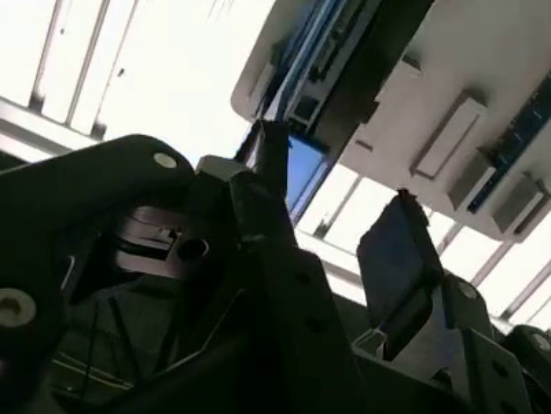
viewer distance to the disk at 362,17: 15.8 cm
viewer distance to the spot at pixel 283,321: 7.8 cm
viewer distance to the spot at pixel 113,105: 34.1 cm
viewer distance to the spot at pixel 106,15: 31.5 cm
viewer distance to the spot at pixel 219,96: 33.4 cm
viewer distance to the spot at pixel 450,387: 9.1 cm
